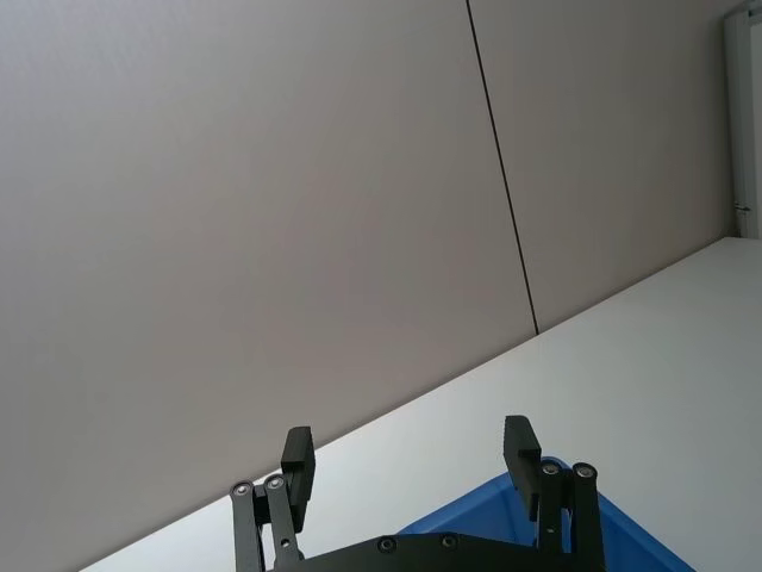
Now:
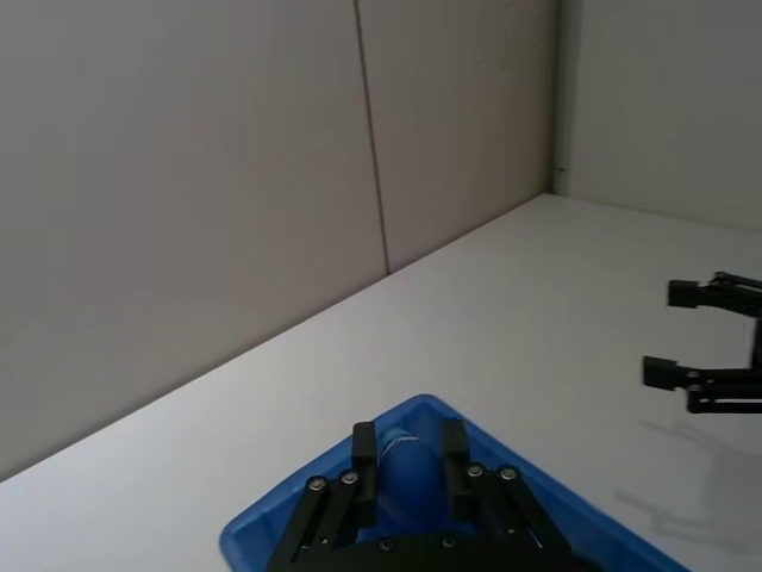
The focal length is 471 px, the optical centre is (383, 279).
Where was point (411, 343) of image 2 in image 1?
[555, 406]
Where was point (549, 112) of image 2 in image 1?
[724, 147]
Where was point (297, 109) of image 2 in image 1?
[433, 188]
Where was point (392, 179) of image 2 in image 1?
[534, 240]
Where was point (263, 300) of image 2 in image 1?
[411, 361]
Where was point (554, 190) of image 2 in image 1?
[739, 232]
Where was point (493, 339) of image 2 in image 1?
[648, 404]
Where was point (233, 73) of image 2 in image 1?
[376, 167]
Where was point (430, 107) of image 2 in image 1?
[570, 166]
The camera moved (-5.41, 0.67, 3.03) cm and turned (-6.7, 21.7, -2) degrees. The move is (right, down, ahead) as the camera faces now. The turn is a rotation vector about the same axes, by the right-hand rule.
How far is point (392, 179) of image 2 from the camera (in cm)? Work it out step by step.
Match in image 1: (534, 240)
Lens distortion: small
Without the rotation = (534, 240) rotated by (6.7, -21.7, 2) degrees = (354, 188)
Shift in x = 354 - 392 = -38 px
Pixels from centre = 354 - 383 = -29 px
Depth = (focal length × move right - pixels from centre × move ahead) / shift = (471 × (-5.41) - (-29) × 3.03) / (-38) = (-2548.11 - (-87.87)) / (-38) = -2460.24 / (-38) = 64.7 cm
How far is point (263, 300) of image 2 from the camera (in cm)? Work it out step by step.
Match in image 1: (411, 361)
Lens distortion: small
Without the rotation = (411, 361) rotated by (6.7, -21.7, 2) degrees = (226, 305)
Shift in x = 226 - 263 = -37 px
Pixels from centre = 226 - 383 = -157 px
Depth = (focal length × move right - pixels from centre × move ahead) / shift = (471 × (-5.41) - (-157) × 3.03) / (-37) = (-2548.11 - (-475.71)) / (-37) = -2072.4 / (-37) = 56.0 cm
